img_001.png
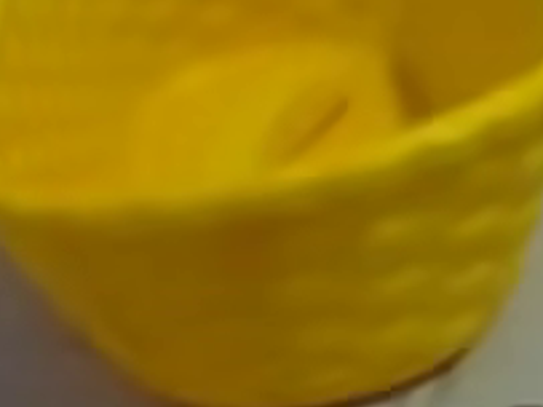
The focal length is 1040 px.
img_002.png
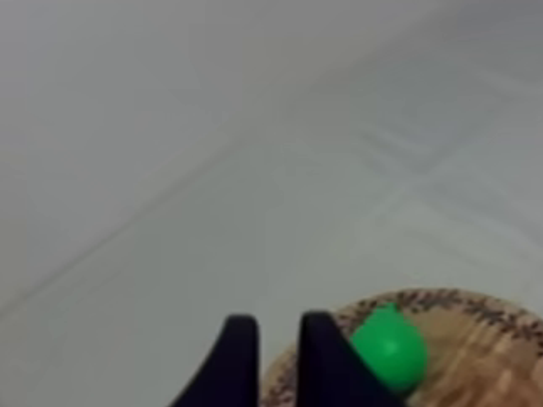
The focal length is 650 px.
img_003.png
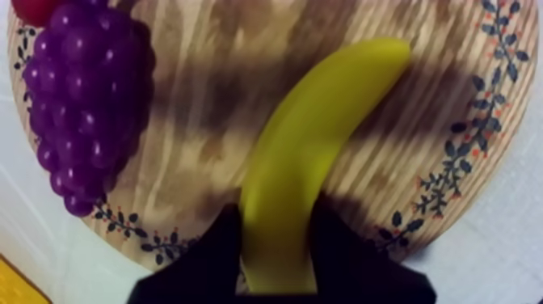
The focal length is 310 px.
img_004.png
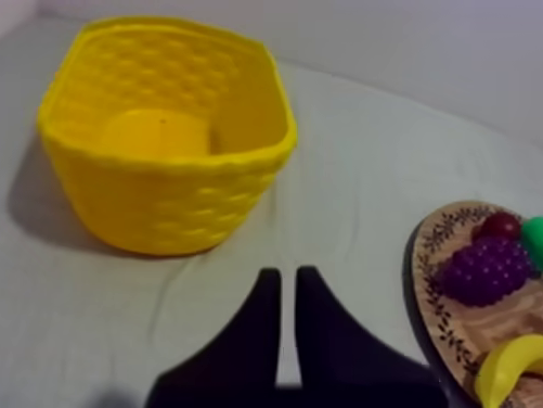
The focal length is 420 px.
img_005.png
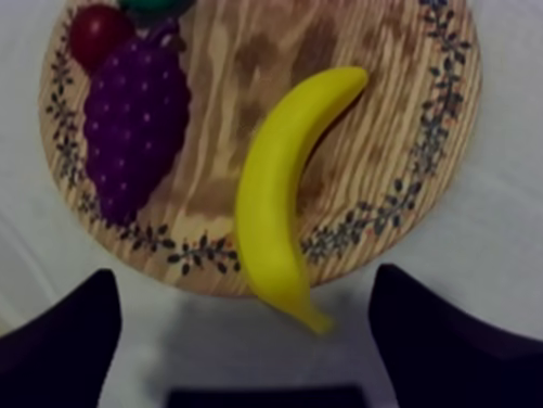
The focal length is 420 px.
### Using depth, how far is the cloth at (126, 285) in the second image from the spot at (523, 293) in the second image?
434 millimetres.

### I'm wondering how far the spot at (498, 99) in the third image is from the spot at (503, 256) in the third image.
107 millimetres.

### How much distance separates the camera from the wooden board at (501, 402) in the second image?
541 millimetres.

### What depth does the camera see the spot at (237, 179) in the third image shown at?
172 millimetres.

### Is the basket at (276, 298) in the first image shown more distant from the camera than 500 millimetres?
No.

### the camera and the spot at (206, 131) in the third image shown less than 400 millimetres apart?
Yes.

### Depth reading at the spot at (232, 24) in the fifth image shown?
300 millimetres.

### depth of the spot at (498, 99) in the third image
124 millimetres.

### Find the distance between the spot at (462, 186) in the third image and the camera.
139 millimetres.

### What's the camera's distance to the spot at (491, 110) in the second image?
819 millimetres.

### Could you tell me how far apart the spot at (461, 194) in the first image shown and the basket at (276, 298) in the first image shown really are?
59 millimetres.

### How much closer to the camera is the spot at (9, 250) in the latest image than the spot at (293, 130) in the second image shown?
552 millimetres.

